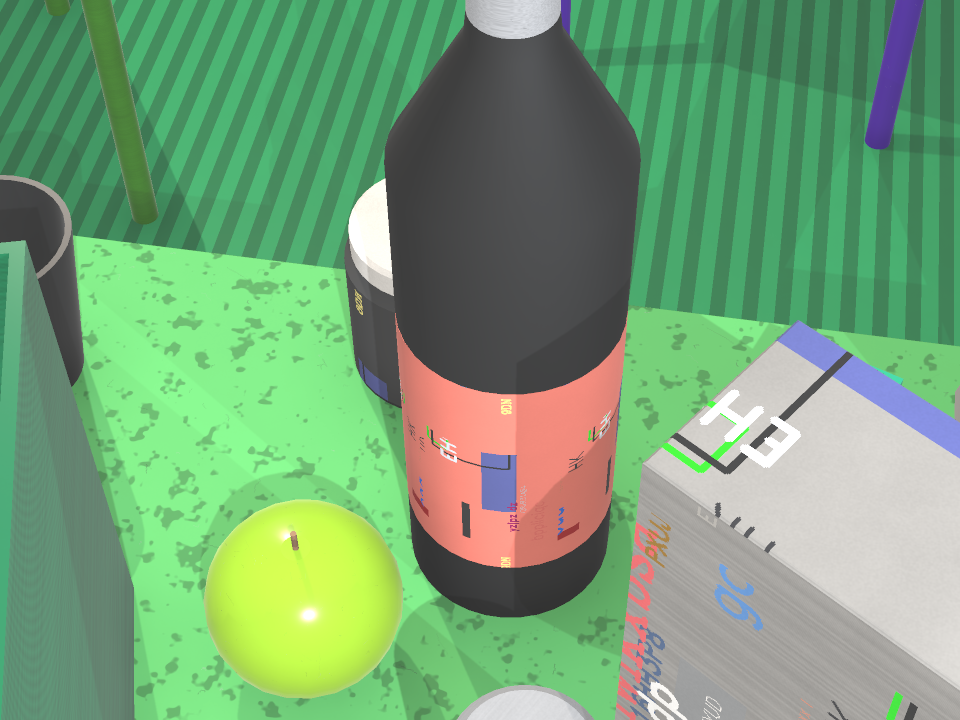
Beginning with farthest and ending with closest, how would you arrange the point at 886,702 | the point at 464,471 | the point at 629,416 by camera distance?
the point at 629,416 → the point at 464,471 → the point at 886,702

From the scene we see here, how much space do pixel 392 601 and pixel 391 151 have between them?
198 millimetres

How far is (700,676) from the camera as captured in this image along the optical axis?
44.0 cm

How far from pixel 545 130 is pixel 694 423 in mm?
167

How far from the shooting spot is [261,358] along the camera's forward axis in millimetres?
829

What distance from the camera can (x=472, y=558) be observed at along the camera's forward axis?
0.704 m

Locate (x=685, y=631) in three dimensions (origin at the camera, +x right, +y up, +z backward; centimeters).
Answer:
(5.2, -6.9, -43.2)

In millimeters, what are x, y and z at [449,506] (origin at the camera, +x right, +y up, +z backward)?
(-12, -59, -683)

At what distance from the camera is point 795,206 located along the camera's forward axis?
6.006 feet

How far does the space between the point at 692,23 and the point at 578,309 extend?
1.504m

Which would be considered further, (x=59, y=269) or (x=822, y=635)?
(x=59, y=269)

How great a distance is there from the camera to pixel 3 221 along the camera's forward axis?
0.796m

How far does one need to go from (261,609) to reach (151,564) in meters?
0.111

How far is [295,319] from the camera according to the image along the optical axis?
33.25 inches

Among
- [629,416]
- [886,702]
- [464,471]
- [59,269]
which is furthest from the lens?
[629,416]

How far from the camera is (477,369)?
607mm

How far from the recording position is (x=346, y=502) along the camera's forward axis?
2.539 ft

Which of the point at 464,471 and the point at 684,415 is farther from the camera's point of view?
the point at 684,415

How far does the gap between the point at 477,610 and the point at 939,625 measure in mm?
383

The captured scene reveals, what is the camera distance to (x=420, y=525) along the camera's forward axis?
2.361 ft

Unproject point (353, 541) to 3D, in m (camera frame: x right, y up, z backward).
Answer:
(-0.050, -0.072, -0.678)

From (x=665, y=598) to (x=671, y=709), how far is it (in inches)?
1.97
